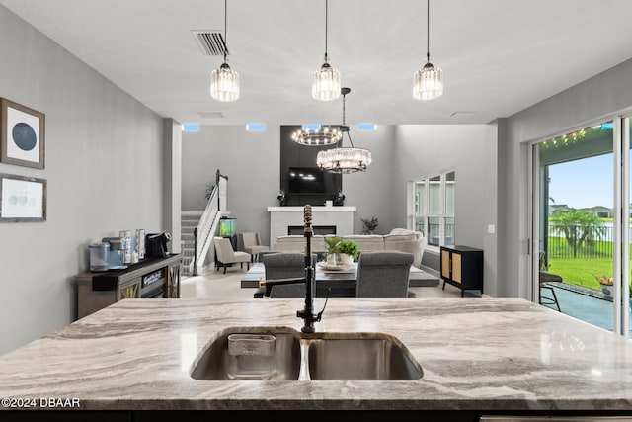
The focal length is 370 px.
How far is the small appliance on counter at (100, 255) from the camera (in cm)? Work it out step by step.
Edges: (99, 242), (99, 271)
True size: about 24.8 cm
Apparent size = 271 - 242 = 29 px
Distance from the camera = focal length * true size / apparent size = 370 * 24.8 / 29 = 316.4 cm
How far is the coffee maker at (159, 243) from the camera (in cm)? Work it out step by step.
Edges: (159, 232), (159, 258)
True size: about 28.6 cm
Apparent size = 258 - 232 = 26 px
Distance from the camera = focal length * true size / apparent size = 370 * 28.6 / 26 = 407.0 cm
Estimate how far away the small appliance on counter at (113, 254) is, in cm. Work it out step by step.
Edges: (113, 236), (113, 268)
True size: about 28.9 cm
Apparent size = 268 - 236 = 32 px
Distance from the camera = focal length * true size / apparent size = 370 * 28.9 / 32 = 334.2 cm
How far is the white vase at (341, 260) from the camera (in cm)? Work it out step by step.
Edges: (326, 259), (353, 259)
True size: about 29.9 cm
Apparent size = 353 - 326 = 27 px
Distance from the camera = focal length * true size / apparent size = 370 * 29.9 / 27 = 409.7 cm
